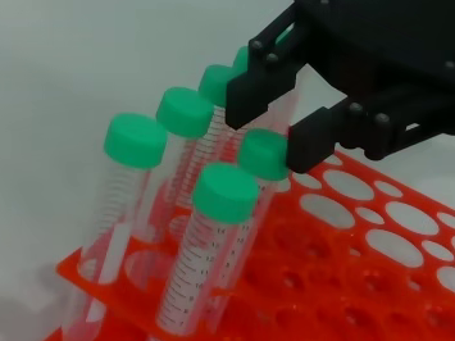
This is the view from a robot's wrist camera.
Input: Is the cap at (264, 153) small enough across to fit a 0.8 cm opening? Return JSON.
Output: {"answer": false}
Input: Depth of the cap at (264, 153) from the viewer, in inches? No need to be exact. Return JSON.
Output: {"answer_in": 11}
